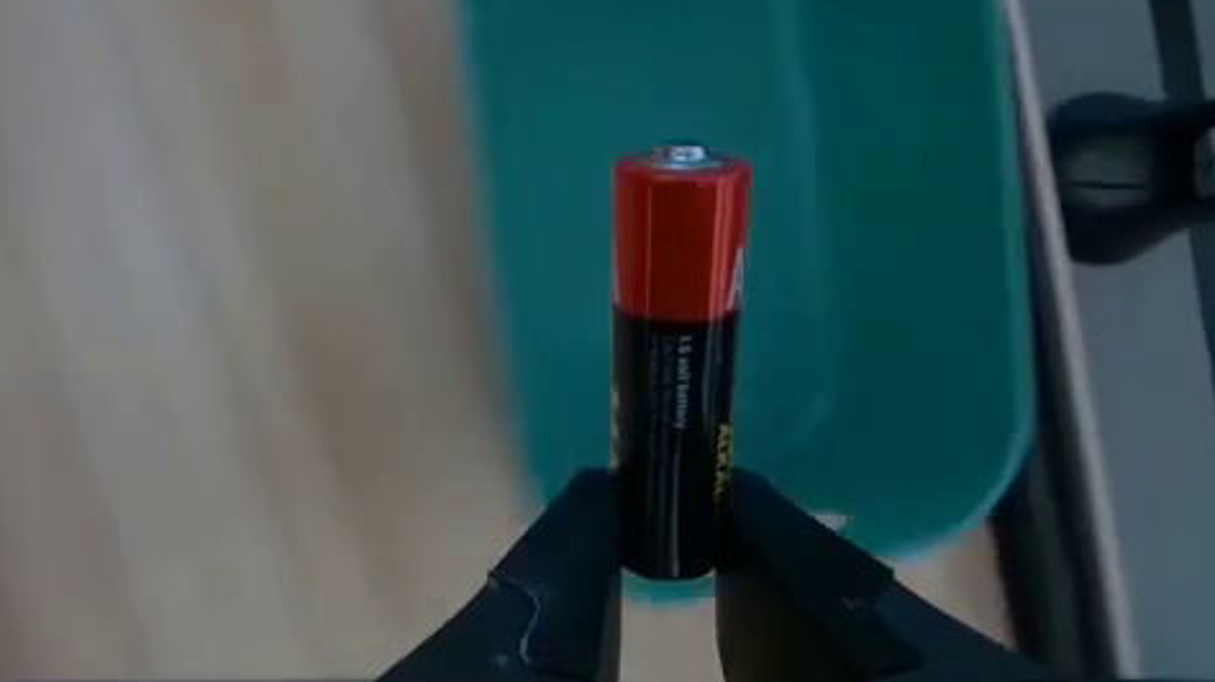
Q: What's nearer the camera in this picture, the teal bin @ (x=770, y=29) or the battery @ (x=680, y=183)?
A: the battery
